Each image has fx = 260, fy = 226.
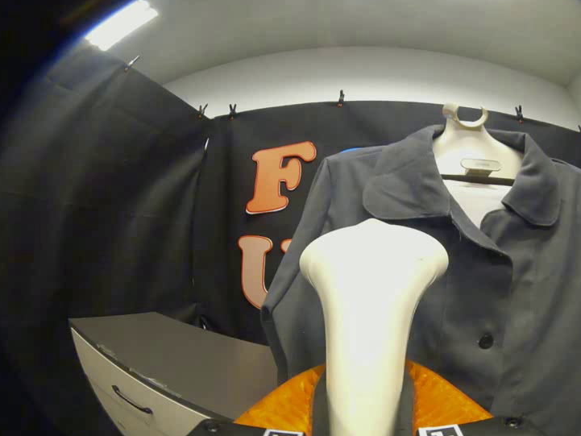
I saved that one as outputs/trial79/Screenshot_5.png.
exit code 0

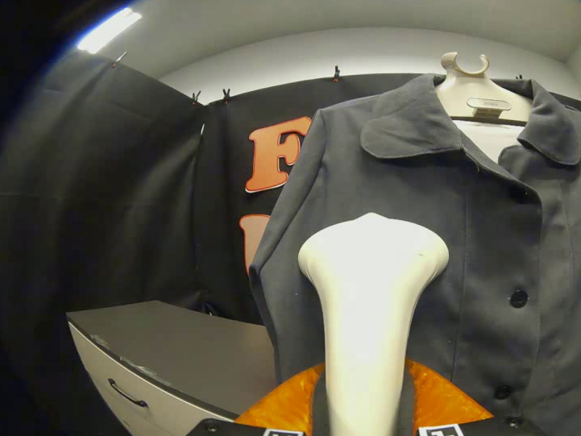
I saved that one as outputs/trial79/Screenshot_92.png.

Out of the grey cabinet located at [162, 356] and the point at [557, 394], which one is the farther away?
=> The grey cabinet located at [162, 356].
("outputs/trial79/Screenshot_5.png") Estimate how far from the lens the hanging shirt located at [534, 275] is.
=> 17.5cm.
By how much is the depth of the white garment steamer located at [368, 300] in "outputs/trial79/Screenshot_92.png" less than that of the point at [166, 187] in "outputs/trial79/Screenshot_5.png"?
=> 98.1cm.
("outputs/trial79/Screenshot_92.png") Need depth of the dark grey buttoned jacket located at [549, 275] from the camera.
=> 13.0cm.
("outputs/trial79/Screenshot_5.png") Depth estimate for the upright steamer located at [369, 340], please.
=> 10.4cm.
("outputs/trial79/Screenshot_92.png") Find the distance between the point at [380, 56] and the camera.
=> 103.1cm.
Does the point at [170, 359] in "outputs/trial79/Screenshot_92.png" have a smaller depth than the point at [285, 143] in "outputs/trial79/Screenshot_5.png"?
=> Yes.
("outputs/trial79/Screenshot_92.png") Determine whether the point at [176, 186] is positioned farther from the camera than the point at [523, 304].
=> Yes.
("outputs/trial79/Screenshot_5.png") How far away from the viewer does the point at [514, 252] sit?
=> 19.2cm.
